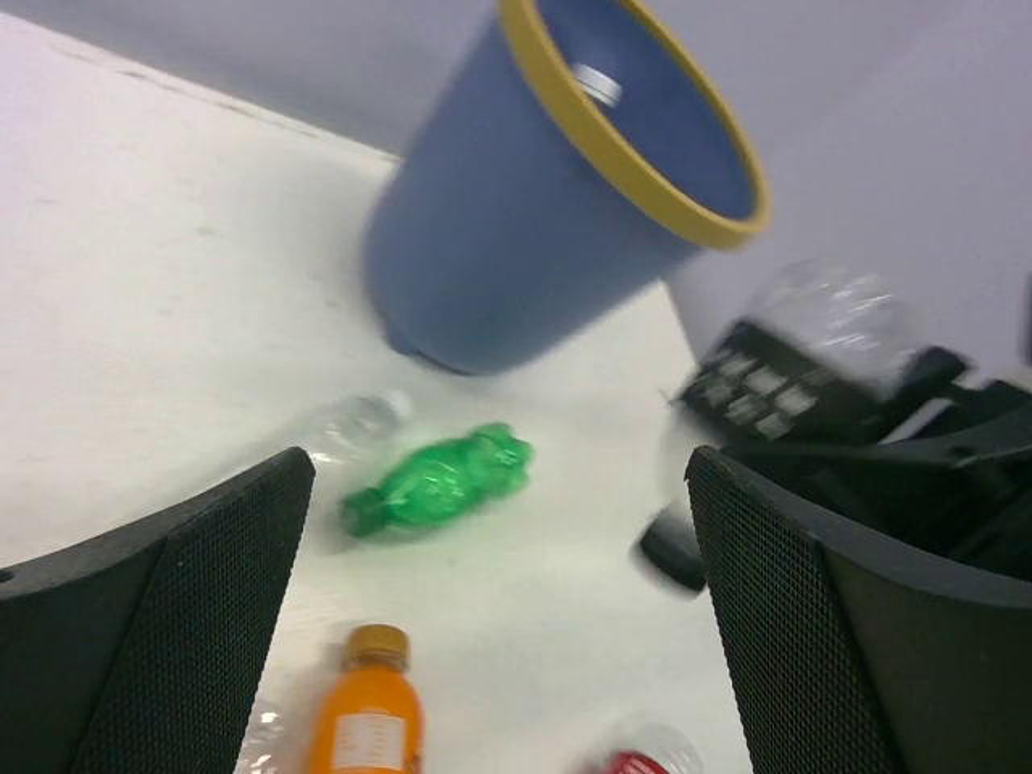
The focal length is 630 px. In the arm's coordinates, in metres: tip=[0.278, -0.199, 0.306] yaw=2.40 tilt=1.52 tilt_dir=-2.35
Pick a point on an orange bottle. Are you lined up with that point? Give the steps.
Orange bottle: at (371, 716)
Where the gripper would land, going straight down: (171, 709)
Error right in the image: about 0.088 m
Error up in the image: about -0.002 m
Image right, in the arm's axes = (cos(yaw), sin(yaw)) = (cos(2.40), sin(2.40)) = (-0.737, 0.675)
Image up, in the arm's axes = (-sin(yaw), cos(yaw)) = (-0.675, -0.737)
Move = error right * image right + error up * image up = 0.088 * (-0.737, 0.675) + (-0.002) * (-0.675, -0.737) = (-0.064, 0.061) m
Goal = tip + move = (0.278, -0.199) + (-0.064, 0.061) = (0.214, -0.138) m
Length of the move = sqrt((-0.064)^2 + 0.061^2) = 0.088 m
Lined up (within 0.02 m)? 0.088 >= 0.02, so no
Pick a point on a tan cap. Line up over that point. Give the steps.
Tan cap: at (378, 637)
Where the gripper would land, going straight down: (171, 709)
Error right in the image: about 0.096 m
Error up in the image: about 0.046 m
Image right, in the arm's axes = (cos(yaw), sin(yaw)) = (cos(2.40), sin(2.40)) = (-0.737, 0.675)
Image up, in the arm's axes = (-sin(yaw), cos(yaw)) = (-0.675, -0.737)
Move = error right * image right + error up * image up = 0.096 * (-0.737, 0.675) + 0.046 * (-0.675, -0.737) = (-0.102, 0.031) m
Goal = tip + move = (0.278, -0.199) + (-0.102, 0.031) = (0.176, -0.168) m
Length of the move = sqrt((-0.102)^2 + 0.031^2) = 0.107 m
Lined up before moving (within 0.02 m)? 0.107 >= 0.02, so no
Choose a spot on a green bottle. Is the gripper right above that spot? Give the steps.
Green bottle: at (449, 476)
Where the gripper would land, going straight down: (171, 709)
Error right in the image: about 0.125 m
Error up in the image: about 0.160 m
Image right, in the arm's axes = (cos(yaw), sin(yaw)) = (cos(2.40), sin(2.40)) = (-0.737, 0.675)
Image up, in the arm's axes = (-sin(yaw), cos(yaw)) = (-0.675, -0.737)
Move = error right * image right + error up * image up = 0.125 * (-0.737, 0.675) + 0.160 * (-0.675, -0.737) = (-0.200, -0.034) m
Goal = tip + move = (0.278, -0.199) + (-0.200, -0.034) = (0.078, -0.233) m
Length of the move = sqrt((-0.200)^2 + (-0.034)^2) = 0.203 m
Lined up (within 0.02 m)? 0.203 >= 0.02, so no
